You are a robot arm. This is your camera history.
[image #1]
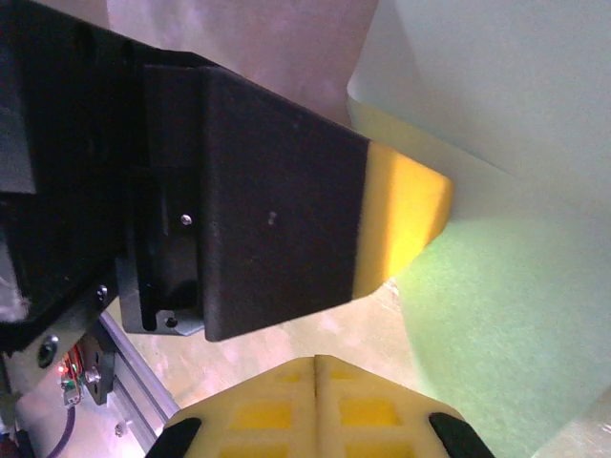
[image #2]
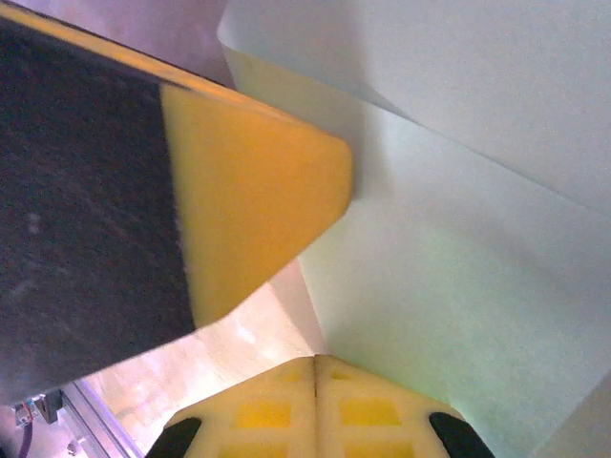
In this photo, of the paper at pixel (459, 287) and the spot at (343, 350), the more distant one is the spot at (343, 350).
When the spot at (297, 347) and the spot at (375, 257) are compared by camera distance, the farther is the spot at (297, 347).
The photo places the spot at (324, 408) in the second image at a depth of 6.6 cm.
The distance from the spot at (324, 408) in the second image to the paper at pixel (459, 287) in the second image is 3.3 cm.
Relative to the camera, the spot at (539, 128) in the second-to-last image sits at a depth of 8.8 cm.
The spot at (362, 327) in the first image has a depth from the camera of 13.1 cm.
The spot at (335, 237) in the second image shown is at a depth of 8.4 cm.
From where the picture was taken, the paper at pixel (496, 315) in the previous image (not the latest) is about 10.0 cm away.
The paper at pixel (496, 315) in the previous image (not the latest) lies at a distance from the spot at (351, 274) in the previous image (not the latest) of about 4.8 cm.
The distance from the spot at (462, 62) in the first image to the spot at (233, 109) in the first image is 6.6 cm.
